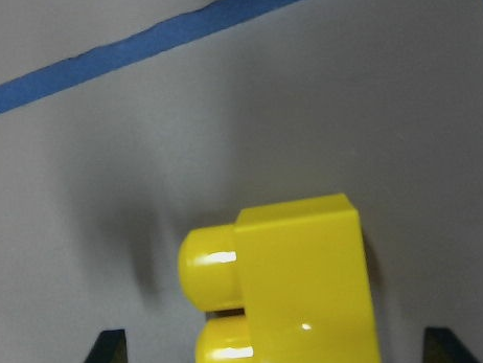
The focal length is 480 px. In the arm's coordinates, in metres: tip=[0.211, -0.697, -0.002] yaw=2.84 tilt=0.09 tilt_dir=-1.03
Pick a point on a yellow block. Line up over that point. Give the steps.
Yellow block: at (305, 309)
Spot straight below the gripper: (277, 333)
Offset right in the picture ≈ 0.008 m
Offset up in the picture ≈ 0.018 m
Picture right, in the arm's axes = (cos(yaw), sin(yaw)) = (cos(2.84), sin(2.84)) = (-0.955, 0.297)
Picture up, in the arm's axes = (-sin(yaw), cos(yaw)) = (-0.297, -0.955)
Move = offset right × picture right + offset up × picture up = 0.008 × (-0.955, 0.297) + 0.018 × (-0.297, -0.955) = (-0.013, -0.015) m
New position = tip + move = (0.211, -0.697) + (-0.013, -0.015) = (0.198, -0.712) m
Length of the move = √((-0.013)² + (-0.015)²) = 0.01985 m
Lined up to begin with (within 0.02 m)? 0.01985 < 0.02, so yes
